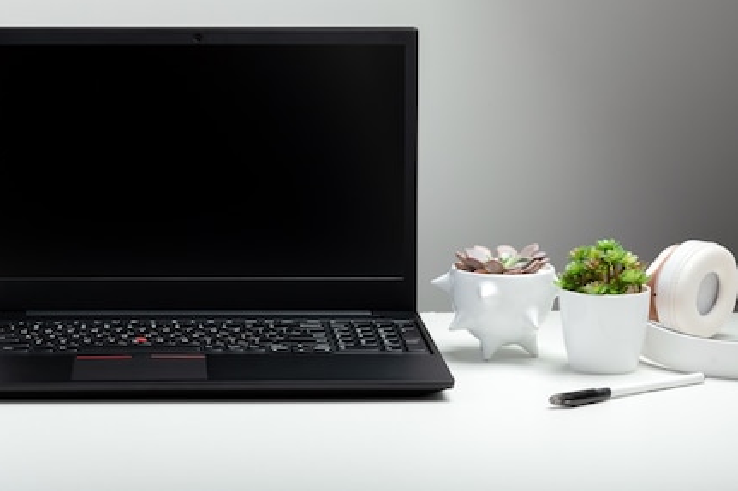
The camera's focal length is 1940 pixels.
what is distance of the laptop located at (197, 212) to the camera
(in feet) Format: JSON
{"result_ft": 5.4}
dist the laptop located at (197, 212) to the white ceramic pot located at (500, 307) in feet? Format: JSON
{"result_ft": 0.9}
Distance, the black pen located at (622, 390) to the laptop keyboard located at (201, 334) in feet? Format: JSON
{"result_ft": 1.1}
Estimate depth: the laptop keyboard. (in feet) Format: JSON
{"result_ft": 5.2}
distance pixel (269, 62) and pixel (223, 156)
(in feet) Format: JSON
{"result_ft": 0.3}
